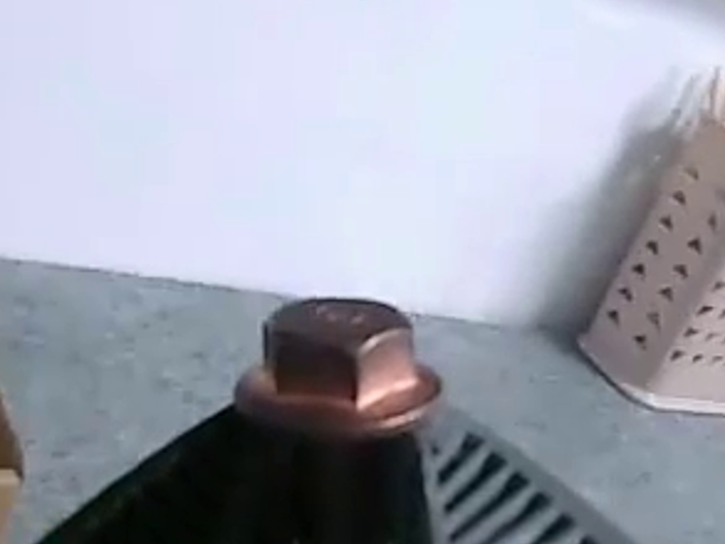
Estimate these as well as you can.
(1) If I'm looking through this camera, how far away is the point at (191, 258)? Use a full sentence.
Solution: In camera coordinates, the point at (191, 258) has a depth of 538mm.
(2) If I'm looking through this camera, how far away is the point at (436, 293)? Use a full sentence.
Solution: In camera coordinates, the point at (436, 293) has a depth of 634mm.
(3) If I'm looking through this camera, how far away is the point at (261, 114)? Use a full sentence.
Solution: In camera coordinates, the point at (261, 114) has a depth of 516mm.
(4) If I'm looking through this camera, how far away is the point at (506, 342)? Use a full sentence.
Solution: In camera coordinates, the point at (506, 342) has a depth of 656mm.
